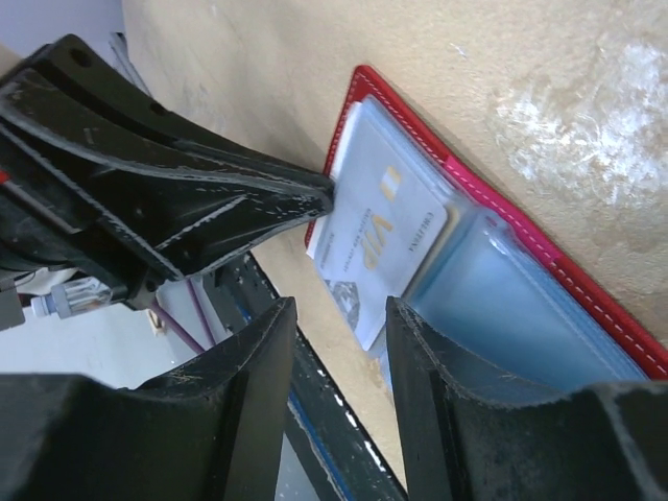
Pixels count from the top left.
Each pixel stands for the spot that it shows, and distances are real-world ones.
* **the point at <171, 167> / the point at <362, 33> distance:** 88 millimetres
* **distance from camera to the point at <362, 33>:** 152 millimetres
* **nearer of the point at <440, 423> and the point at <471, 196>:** The point at <440, 423>
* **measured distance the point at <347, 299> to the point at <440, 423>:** 125 millimetres
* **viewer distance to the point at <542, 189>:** 110 millimetres
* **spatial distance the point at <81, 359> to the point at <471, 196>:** 2927 millimetres
